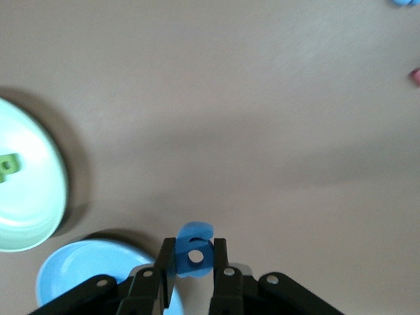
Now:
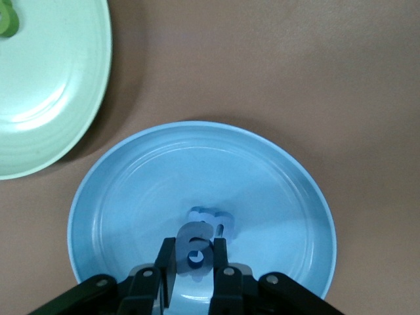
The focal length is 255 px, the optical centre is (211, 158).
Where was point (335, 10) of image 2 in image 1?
[186, 192]
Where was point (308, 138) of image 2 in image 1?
hidden
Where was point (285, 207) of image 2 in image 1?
hidden
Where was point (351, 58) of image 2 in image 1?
[195, 217]
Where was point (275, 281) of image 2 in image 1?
on the gripper
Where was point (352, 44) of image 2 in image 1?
[196, 211]
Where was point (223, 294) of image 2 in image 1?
on the gripper
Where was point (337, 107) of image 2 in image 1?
hidden
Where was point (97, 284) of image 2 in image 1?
on the gripper
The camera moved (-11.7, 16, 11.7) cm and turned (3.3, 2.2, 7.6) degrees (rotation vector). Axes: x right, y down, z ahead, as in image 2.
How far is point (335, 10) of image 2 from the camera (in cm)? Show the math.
In image 1: (186, 192)
Lens distortion: small
Corrected for the turn = (186, 192) rotated by (-3.3, -2.2, -7.6) degrees = (182, 211)
Shift in y = 211 − 10 = 201 px
Pixels from centre = 211 − 158 = 53 px
Depth = (focal length × move down − pixels from centre × move ahead) ÷ shift = (255 × 16 − 53 × 11.7) ÷ 201 = (4080 − 620.1) ÷ 201 = 3459.9 ÷ 201 = 17.2 cm
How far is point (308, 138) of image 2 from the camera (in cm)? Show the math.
In image 1: hidden, so can't triangulate
Estimated depth ≈ 19.0 cm
